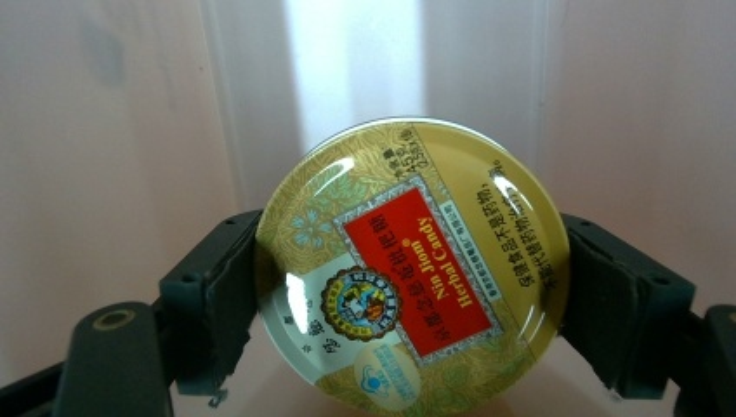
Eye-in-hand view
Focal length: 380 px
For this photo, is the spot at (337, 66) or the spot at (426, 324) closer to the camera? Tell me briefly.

Closer: the spot at (426, 324)

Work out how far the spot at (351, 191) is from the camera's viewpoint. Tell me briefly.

Maybe 6.9 cm.

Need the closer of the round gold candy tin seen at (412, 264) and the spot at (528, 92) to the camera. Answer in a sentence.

The round gold candy tin seen at (412, 264) is closest.

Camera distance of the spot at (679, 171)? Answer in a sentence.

It's about 17.3 cm away.

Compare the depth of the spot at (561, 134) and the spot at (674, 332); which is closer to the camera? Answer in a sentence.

The nearer one is the spot at (674, 332).

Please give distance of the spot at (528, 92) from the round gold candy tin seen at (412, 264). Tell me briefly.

Best guess: 12.6 cm.

